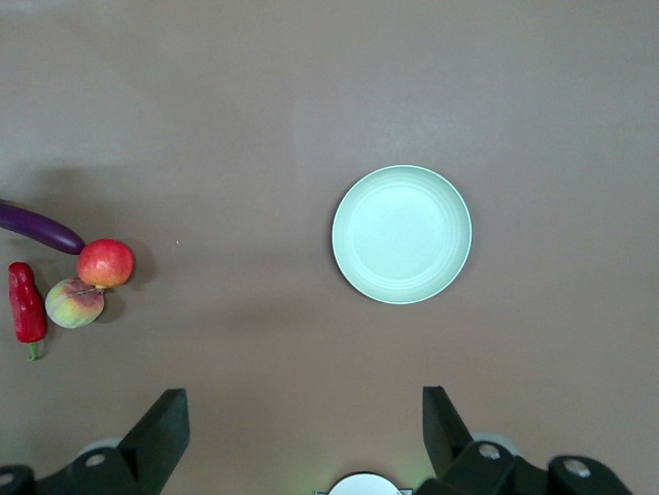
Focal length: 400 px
### Is the spot at pixel (x=465, y=460) or the spot at pixel (x=162, y=77) the nearer one?
A: the spot at pixel (x=465, y=460)
B: the spot at pixel (x=162, y=77)
A

### How far do you reckon the spot at pixel (x=533, y=56) is from the green plate at pixel (x=402, y=235)?
A: 4.8 centimeters
B: 9.4 centimeters
C: 18.1 centimeters
D: 35.0 centimeters
D

### What depth would a depth sensor at the camera report for the spot at pixel (x=160, y=253)?
A: 67.7 centimeters
B: 115.3 centimeters
A

